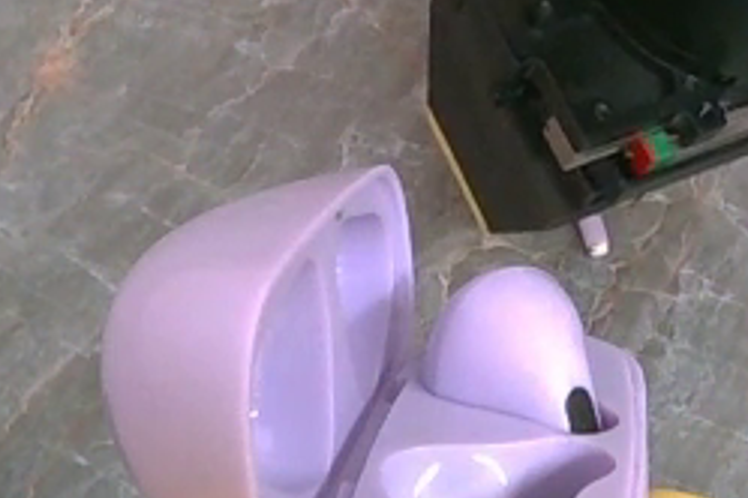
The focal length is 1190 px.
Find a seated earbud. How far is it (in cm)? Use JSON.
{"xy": [512, 343], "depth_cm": 9.0}
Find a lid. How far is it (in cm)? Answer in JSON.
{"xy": [256, 334], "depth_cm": 7.0}
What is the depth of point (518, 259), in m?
0.304
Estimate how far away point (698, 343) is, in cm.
29.5
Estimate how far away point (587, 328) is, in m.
0.294
